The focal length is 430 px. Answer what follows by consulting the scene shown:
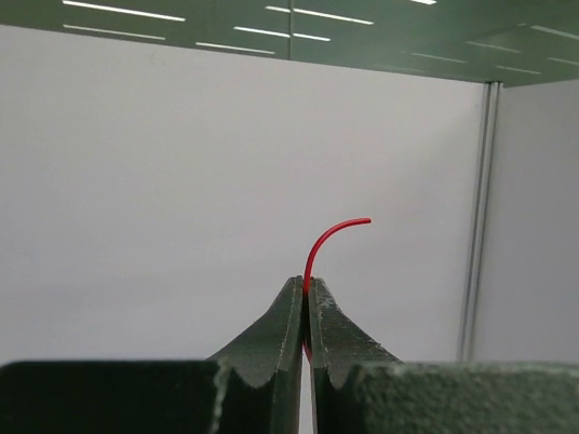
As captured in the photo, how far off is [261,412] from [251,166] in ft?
2.414

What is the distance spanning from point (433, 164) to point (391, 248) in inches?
8.55

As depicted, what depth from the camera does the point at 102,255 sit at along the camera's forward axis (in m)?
0.684

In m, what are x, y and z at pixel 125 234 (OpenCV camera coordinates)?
(-0.264, 0.029, 0.696)

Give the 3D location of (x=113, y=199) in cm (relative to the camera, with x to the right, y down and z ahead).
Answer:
(-27.5, -2.7, 68.1)

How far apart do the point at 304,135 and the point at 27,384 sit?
793mm

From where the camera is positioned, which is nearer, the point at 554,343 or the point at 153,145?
the point at 153,145

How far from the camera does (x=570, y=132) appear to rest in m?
0.845

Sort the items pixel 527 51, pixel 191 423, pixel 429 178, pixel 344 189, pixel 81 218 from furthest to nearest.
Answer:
pixel 527 51
pixel 429 178
pixel 344 189
pixel 81 218
pixel 191 423

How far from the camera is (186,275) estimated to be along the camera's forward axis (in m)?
0.749

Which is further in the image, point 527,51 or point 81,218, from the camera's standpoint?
point 527,51

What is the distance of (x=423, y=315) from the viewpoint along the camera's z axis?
1.019 m

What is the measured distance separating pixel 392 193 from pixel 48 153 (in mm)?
645

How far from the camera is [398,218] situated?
0.937 meters

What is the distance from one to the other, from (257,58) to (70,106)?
308 mm

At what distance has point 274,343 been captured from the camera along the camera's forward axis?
8.7cm

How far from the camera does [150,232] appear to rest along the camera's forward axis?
712 millimetres

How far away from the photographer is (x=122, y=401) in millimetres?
32

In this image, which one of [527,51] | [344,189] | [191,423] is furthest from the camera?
[527,51]

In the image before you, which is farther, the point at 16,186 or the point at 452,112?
the point at 452,112

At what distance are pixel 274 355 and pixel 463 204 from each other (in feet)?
3.408

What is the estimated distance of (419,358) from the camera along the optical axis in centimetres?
103.6

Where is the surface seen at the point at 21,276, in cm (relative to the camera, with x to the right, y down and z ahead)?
(-39.8, 8.9, 64.0)
